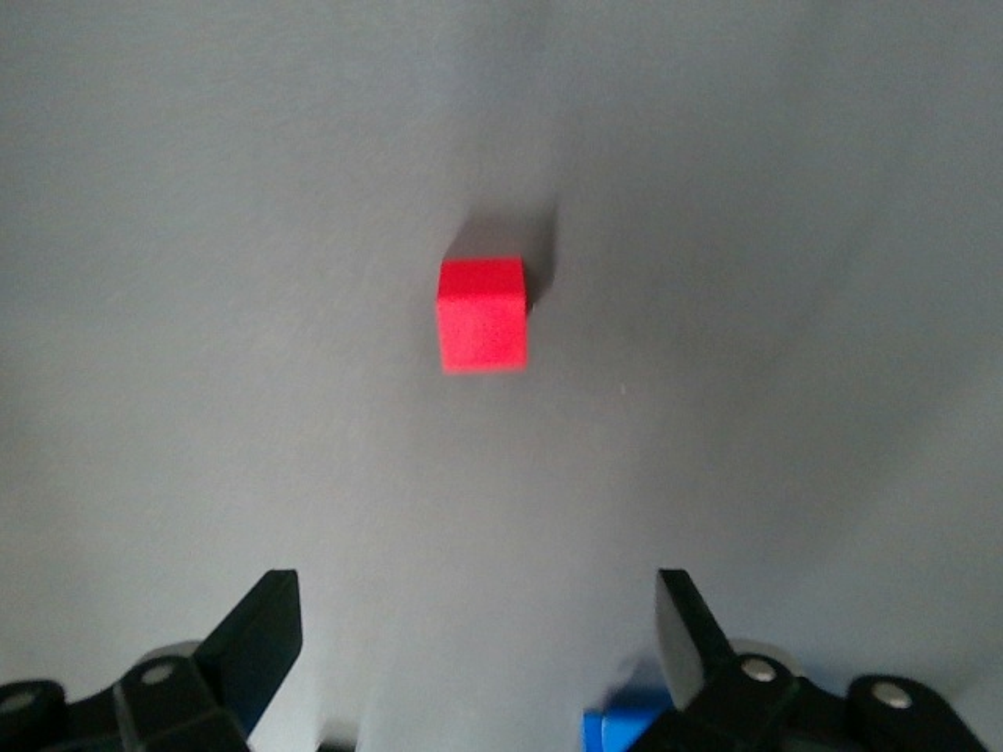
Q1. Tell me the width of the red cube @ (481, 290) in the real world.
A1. Looks like 3.3 cm.

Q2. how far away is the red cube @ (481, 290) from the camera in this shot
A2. That's 23.3 cm.

